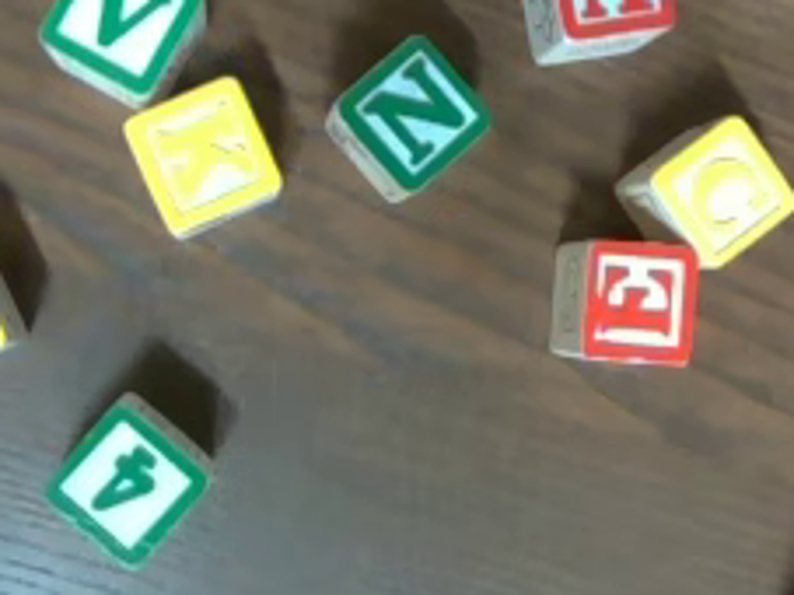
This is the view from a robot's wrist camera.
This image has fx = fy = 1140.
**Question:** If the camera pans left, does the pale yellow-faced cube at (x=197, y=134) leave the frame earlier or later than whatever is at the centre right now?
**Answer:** Later

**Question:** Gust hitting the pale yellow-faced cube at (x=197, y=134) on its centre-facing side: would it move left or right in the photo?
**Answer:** Left

